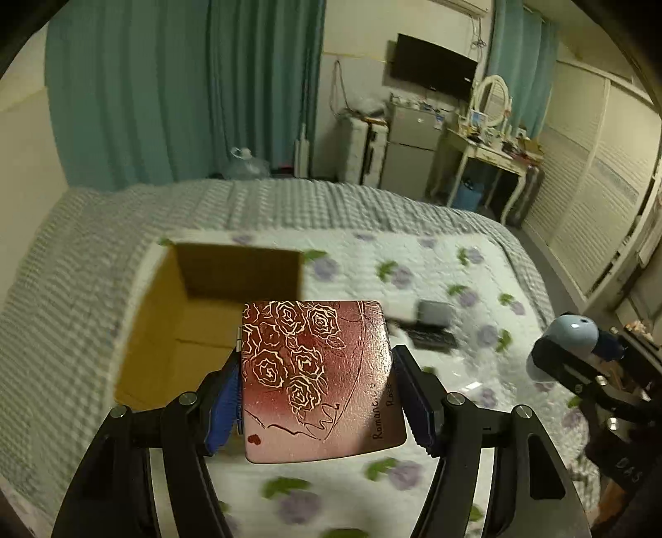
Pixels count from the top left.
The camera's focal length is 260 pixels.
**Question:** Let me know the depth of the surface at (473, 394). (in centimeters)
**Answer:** 32.3

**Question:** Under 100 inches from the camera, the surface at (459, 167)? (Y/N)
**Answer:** Y

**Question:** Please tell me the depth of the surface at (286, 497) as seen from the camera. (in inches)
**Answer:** 7.9

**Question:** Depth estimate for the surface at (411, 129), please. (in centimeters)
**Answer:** 151.8

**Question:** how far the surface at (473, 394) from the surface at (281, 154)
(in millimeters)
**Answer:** 2300

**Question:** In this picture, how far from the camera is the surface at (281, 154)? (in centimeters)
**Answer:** 209.2

